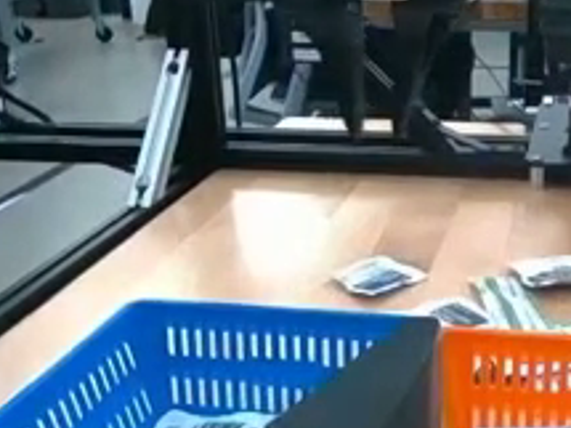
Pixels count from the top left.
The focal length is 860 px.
In this image, the depth of the spot at pixel (474, 365) is roughly 0.378 metres.
From where the picture was taken, the spot at pixel (17, 123) is about 0.925 metres away.
Measured in 3D, the distance from the spot at pixel (474, 365) to the spot at pixel (131, 134) is 0.549 metres.
The z-distance from the camera to the spot at pixel (131, 134) is 0.861 metres.
From the viewpoint of this photo, the spot at pixel (123, 11) is 4.750 metres away.
